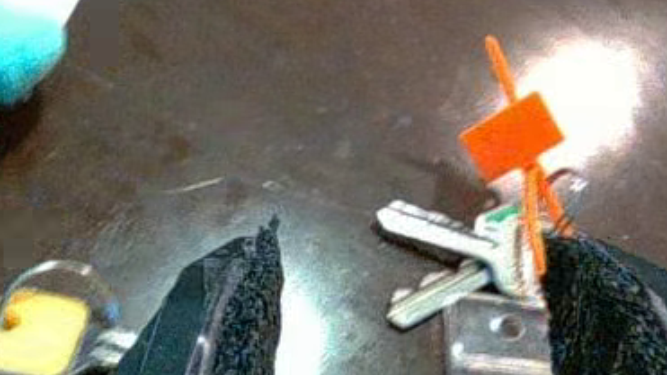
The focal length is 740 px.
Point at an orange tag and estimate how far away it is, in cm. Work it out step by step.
Location: (502, 144)
Endpoints: (473, 162), (551, 115)
Apparent size = √((551 - 473)² + (162 - 115)²) = 91 px
True size ≈ 2.1 cm
Distance = focal length · true size / apparent size = 740 · 2.1 / 91 = 17.1 cm
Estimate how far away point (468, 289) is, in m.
0.157
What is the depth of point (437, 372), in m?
0.144
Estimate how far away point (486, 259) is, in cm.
16.1
